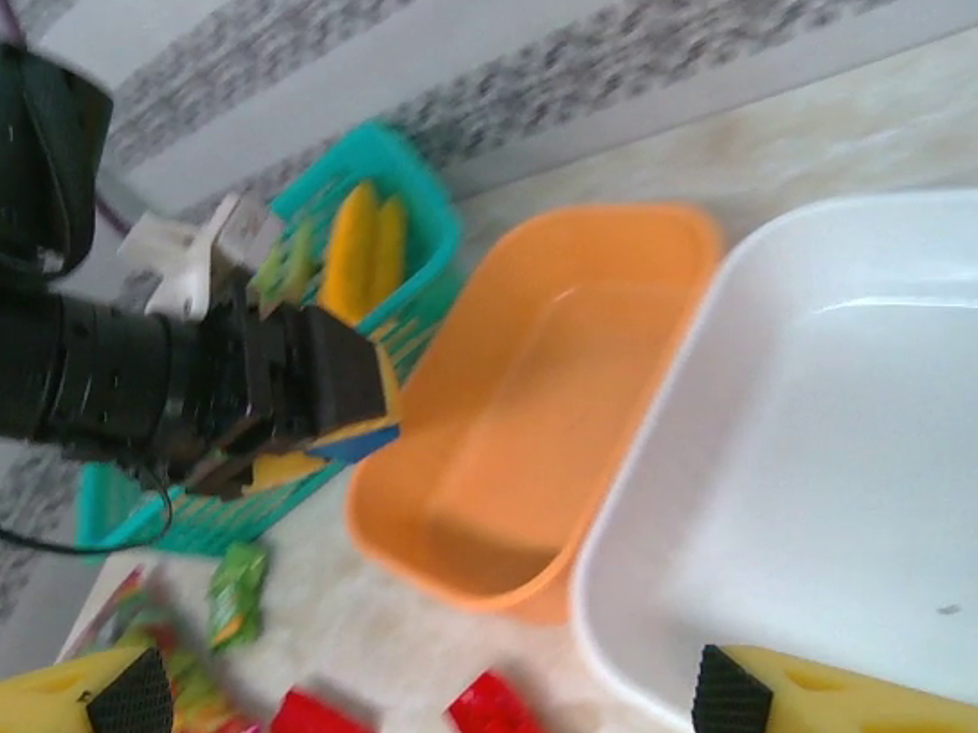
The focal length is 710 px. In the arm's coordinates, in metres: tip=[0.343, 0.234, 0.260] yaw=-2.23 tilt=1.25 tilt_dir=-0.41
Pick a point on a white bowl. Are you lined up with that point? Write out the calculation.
White bowl: at (863, 496)
Going straight down, the gripper lands: below the image
Error right in the image ≈ 0.058 m
Error up in the image ≈ 0.141 m
Image right, in the arm's axes = (cos(yaw), sin(yaw)) = (cos(-2.23), sin(-2.23)) = (-0.612, -0.790)
Image up, in the arm's axes = (-sin(yaw), cos(yaw)) = (0.790, -0.612)
Move = error right × image right + error up × image up = 0.058 × (-0.612, -0.790) + 0.141 × (0.790, -0.612) = (0.076, -0.132) m
Target = tip + move = (0.343, 0.234) + (0.076, -0.132) = (0.419, 0.102) m
Distance to move = √(0.076² + (-0.132)²) = 0.152 m
Lined up (within 0.02 m)? 0.152 ≥ 0.02, so no
